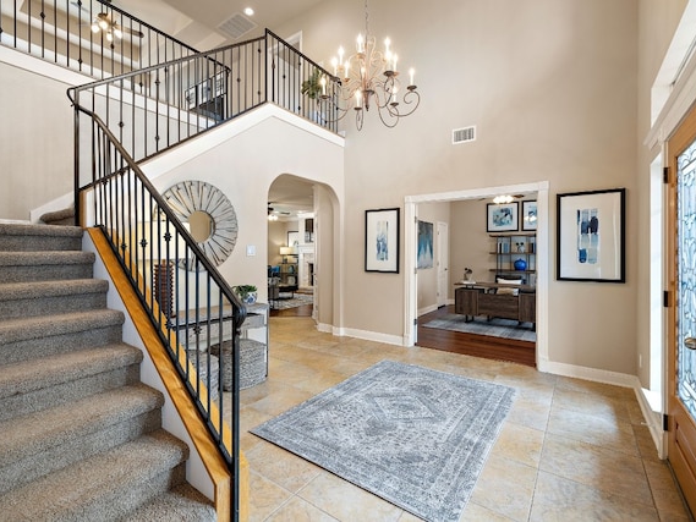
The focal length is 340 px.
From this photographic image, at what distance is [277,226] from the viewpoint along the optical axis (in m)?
14.3

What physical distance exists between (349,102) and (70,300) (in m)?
5.16

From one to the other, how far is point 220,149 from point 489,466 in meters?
3.96

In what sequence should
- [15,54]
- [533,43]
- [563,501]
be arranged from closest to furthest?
[563,501]
[15,54]
[533,43]

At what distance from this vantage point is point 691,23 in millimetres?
2077

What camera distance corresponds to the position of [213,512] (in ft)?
5.03

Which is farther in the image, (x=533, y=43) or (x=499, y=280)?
(x=499, y=280)

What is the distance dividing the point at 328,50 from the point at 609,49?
434cm

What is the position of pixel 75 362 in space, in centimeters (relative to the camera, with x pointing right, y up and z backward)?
(-143, -53, -176)

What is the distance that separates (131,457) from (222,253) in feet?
8.84

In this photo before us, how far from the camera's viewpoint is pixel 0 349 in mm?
1705

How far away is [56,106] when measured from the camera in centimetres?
378

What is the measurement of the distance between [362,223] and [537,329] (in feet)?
9.71

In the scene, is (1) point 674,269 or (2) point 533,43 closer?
(1) point 674,269

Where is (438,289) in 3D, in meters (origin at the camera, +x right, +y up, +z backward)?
(2.35, -0.73, -9.07)

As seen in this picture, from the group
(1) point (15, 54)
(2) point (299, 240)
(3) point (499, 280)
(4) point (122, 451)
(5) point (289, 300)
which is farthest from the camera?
(2) point (299, 240)

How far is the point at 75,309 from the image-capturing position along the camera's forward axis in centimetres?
213

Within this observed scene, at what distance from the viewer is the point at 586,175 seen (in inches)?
159

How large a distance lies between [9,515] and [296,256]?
41.5 ft

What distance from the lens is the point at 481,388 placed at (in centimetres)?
367

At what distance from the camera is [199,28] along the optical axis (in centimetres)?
755

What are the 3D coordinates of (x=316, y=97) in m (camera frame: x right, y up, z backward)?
(-0.51, 2.60, -5.45)

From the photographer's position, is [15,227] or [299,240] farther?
[299,240]
